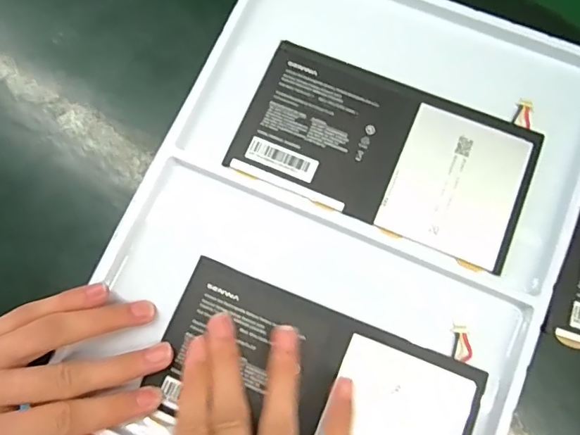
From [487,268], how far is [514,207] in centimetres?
4.0

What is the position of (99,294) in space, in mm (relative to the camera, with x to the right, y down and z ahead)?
(-103, 42, 264)

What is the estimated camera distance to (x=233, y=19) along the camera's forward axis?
1.020ft

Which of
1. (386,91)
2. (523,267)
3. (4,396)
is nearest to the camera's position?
(4,396)

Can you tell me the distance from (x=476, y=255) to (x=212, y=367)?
0.159m

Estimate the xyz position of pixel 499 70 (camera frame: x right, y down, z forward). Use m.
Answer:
(0.131, -0.093, 0.307)

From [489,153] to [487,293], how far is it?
0.277 feet

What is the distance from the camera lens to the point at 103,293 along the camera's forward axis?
0.867ft

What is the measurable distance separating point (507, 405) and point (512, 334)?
37 mm

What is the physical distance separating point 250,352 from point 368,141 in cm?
14.2

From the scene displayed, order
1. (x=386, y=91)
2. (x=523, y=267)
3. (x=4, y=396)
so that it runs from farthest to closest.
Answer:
(x=386, y=91) > (x=523, y=267) > (x=4, y=396)

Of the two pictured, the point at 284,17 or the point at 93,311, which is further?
the point at 284,17

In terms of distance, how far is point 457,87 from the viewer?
0.304 meters

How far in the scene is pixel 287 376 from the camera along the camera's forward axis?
9.86 inches

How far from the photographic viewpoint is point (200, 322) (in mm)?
276

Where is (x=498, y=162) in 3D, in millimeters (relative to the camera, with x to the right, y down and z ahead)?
(125, -33, 293)

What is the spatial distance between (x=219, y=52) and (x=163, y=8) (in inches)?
2.49

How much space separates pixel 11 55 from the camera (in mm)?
319

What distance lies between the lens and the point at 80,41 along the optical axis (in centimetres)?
32.7

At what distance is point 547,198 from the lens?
0.283 metres

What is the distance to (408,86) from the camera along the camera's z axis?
0.999ft

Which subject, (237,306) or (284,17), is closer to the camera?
(237,306)

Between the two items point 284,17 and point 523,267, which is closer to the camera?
point 523,267
